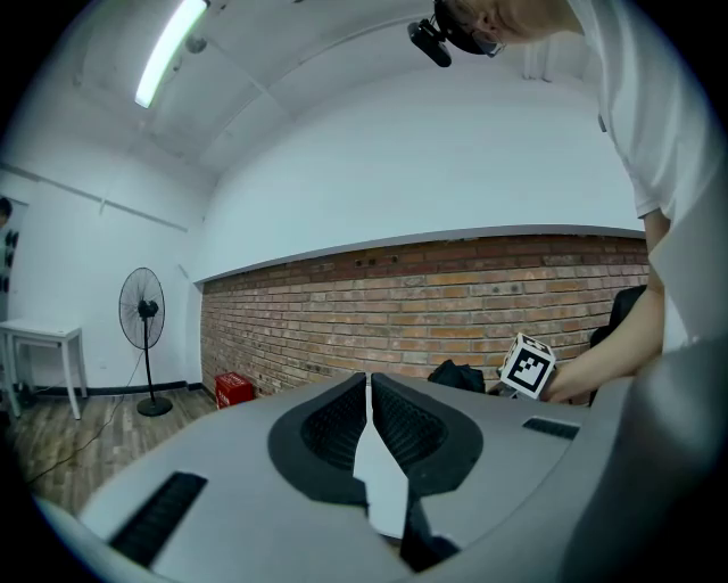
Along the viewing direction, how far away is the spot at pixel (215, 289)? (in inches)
The camera is 60.1in from the spot at pixel (215, 289).

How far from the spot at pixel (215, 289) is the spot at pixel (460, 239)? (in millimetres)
roughly 2235mm

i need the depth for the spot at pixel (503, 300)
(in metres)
0.607m or so.

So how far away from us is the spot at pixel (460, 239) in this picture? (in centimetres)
71.1cm or so.

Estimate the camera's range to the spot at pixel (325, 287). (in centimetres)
95.1cm or so.

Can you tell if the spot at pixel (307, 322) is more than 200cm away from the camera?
no

